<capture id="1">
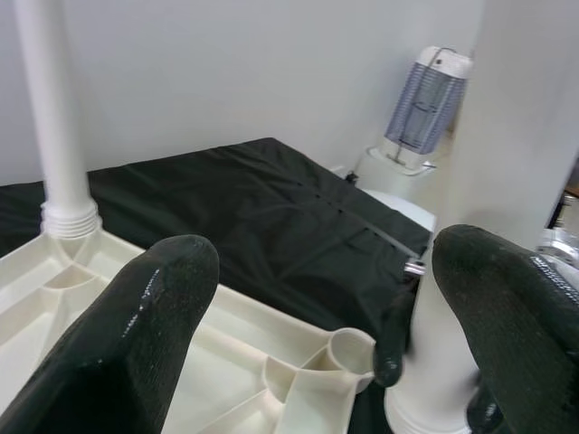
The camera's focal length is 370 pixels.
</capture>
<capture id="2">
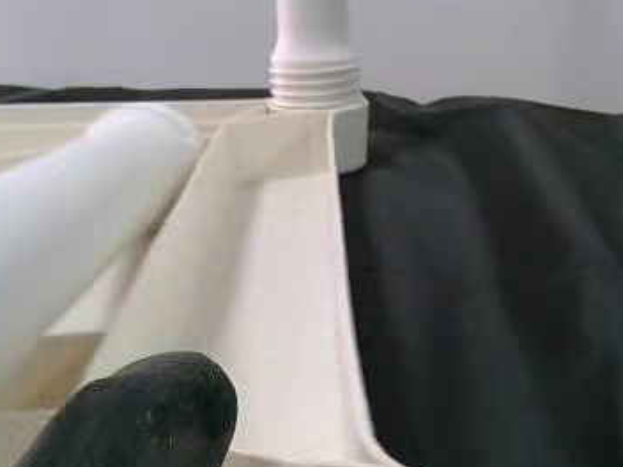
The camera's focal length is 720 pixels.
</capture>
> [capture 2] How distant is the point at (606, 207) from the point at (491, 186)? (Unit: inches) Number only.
2.1
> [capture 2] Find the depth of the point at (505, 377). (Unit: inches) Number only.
7.7
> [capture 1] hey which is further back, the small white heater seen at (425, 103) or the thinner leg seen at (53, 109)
small white heater
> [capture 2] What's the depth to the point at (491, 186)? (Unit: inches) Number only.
13.3
